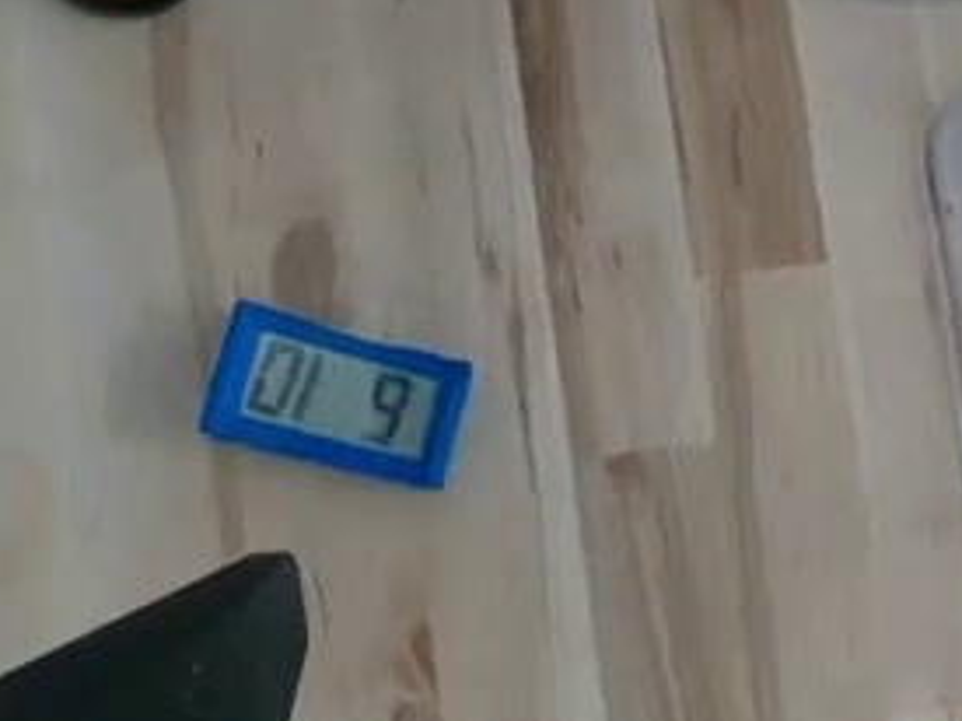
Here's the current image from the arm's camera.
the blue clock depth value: 29 centimeters
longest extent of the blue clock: 6 centimeters
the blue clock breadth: 3 centimeters
